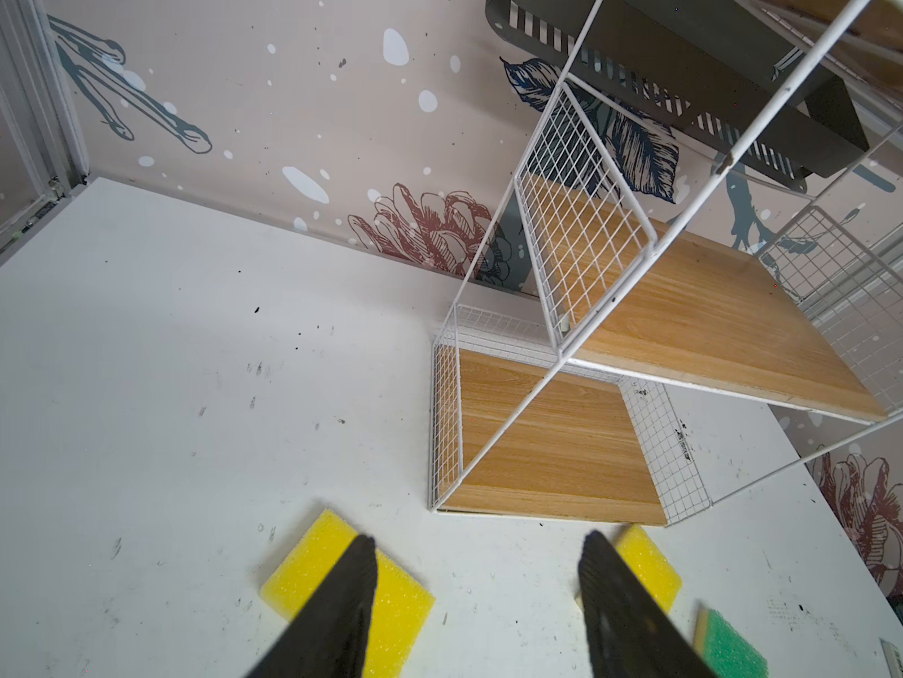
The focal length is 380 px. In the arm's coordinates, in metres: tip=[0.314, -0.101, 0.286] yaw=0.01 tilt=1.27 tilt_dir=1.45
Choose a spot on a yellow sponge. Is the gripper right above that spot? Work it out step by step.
Yellow sponge: pixel (401, 599)
Spot straight below the gripper: (326, 673)
Gap right in the picture ≈ 0.044 m
Gap up in the picture ≈ 0.041 m
Picture right, in the arm's axes = (cos(yaw), sin(yaw)) = (cos(0.01), sin(0.01)) = (1.000, 0.010)
Picture up, in the arm's axes = (-sin(yaw), cos(yaw)) = (-0.010, 1.000)
Move = gap right × picture right + gap up × picture up = 0.044 × (1.000, 0.010) + 0.041 × (-0.010, 1.000) = (0.044, 0.041) m
Goal = tip + move = (0.314, -0.101) + (0.044, 0.041) = (0.358, -0.060) m
Length of the move = √(0.044² + 0.041²) = 0.060 m
Lined up (within 0.02 m)? 0.060 ≥ 0.02, so no
